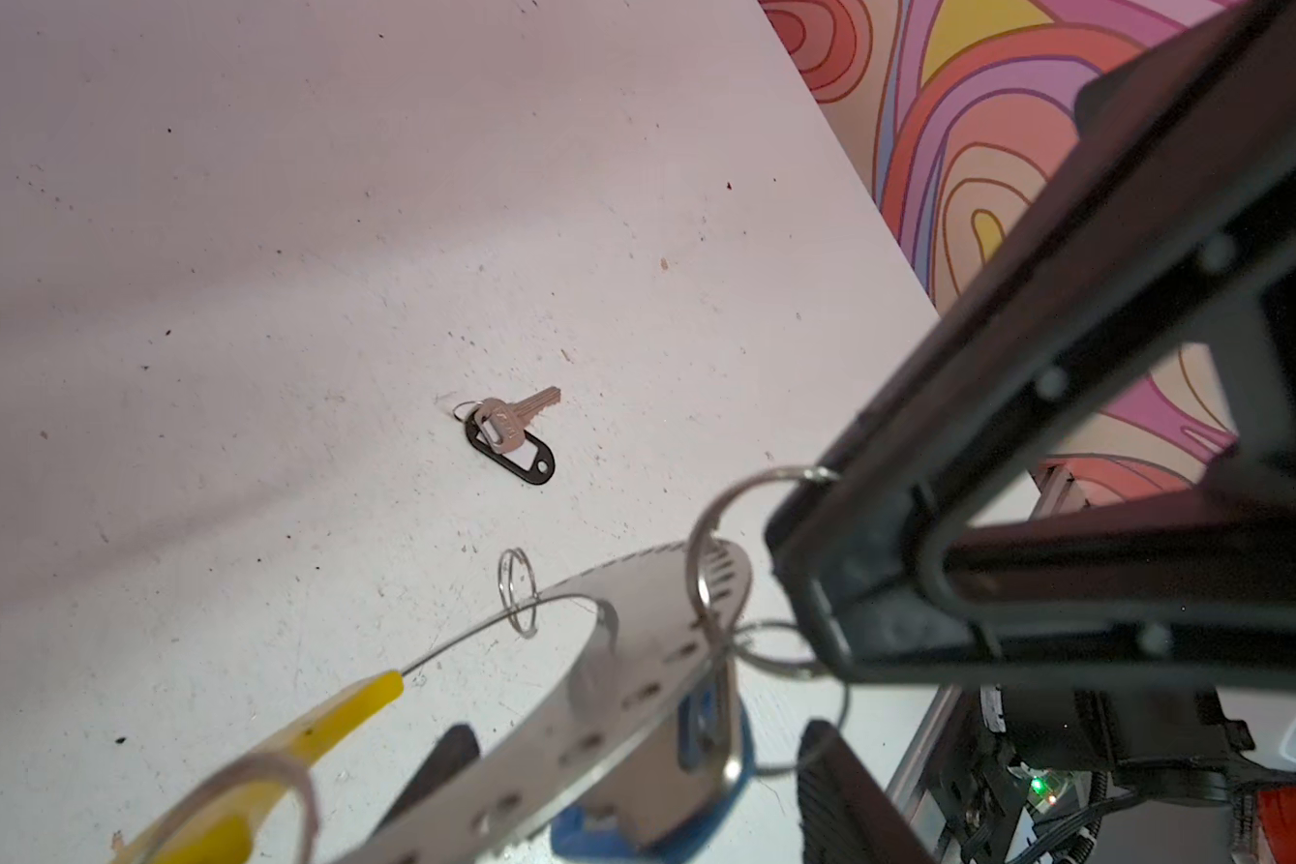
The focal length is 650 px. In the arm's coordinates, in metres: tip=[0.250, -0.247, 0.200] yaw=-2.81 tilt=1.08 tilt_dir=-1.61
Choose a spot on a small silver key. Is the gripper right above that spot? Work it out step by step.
Small silver key: pixel (503, 418)
Spot straight below the gripper: (333, 777)
Offset right in the picture ≈ 0.048 m
Offset up in the picture ≈ 0.143 m
Picture right, in the arm's axes = (cos(yaw), sin(yaw)) = (cos(-2.81), sin(-2.81)) = (-0.946, -0.326)
Picture up, in the arm's axes = (-sin(yaw), cos(yaw)) = (0.326, -0.946)
Move = offset right * picture right + offset up * picture up = 0.048 * (-0.946, -0.326) + 0.143 * (0.326, -0.946) = (0.001, -0.151) m
Target = tip + move = (0.250, -0.247) + (0.001, -0.151) = (0.251, -0.398) m
Length of the move = sqrt(0.001^2 + (-0.151)^2) = 0.151 m
Lined up (within 0.02 m)? 0.151 >= 0.02, so no
